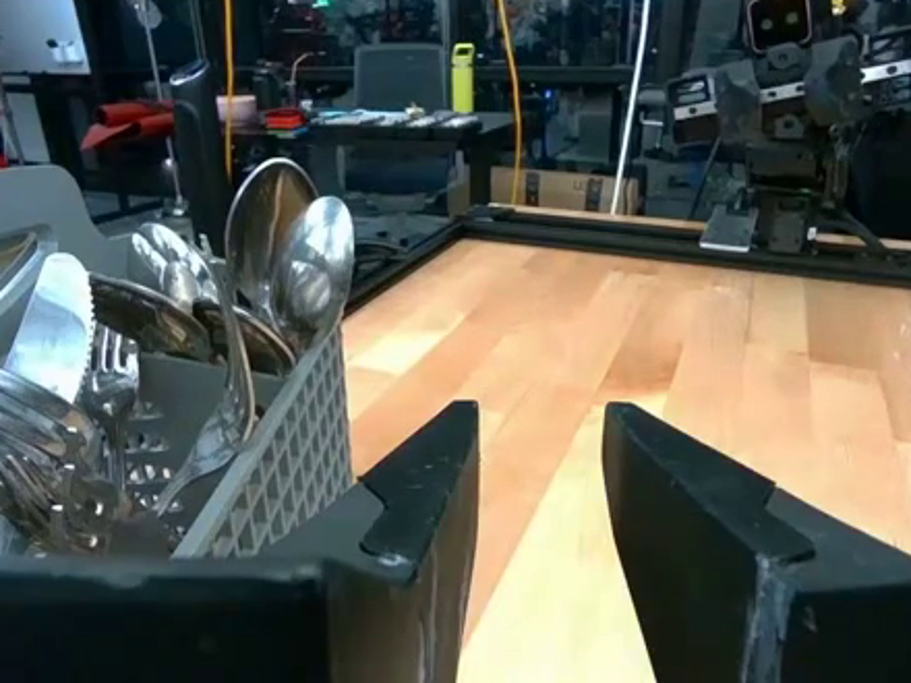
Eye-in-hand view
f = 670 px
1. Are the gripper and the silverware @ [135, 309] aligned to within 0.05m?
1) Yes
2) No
2
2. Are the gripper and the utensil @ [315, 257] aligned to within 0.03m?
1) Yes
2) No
2
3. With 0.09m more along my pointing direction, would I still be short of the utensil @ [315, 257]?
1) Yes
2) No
1
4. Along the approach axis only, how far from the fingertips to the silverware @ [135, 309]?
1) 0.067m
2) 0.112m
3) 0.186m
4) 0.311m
2
